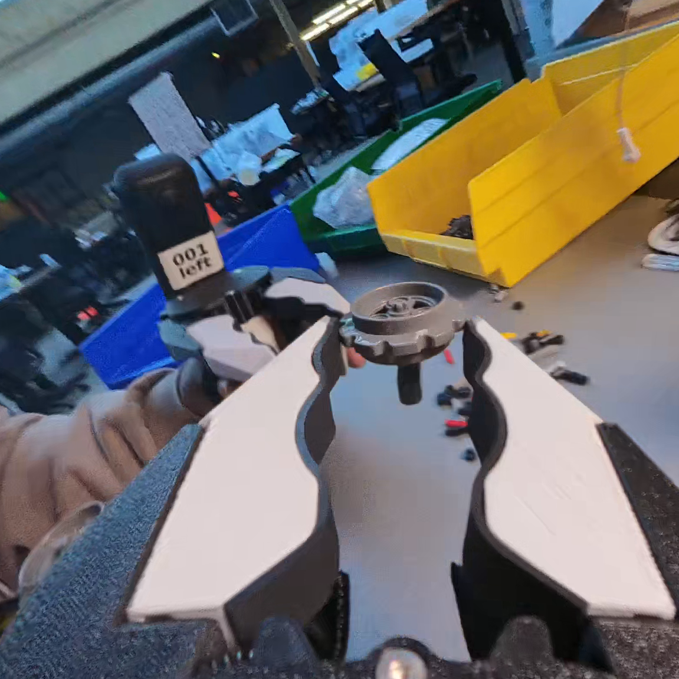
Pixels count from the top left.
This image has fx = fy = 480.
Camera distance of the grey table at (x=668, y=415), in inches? 8.7 in
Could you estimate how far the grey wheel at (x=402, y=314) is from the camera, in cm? 14.3 cm
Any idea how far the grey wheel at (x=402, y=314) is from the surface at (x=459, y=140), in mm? 494 mm
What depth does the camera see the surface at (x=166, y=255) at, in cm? 33.0 cm
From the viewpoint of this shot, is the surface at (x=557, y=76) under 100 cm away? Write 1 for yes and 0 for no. 1
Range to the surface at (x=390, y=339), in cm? 13.4 cm
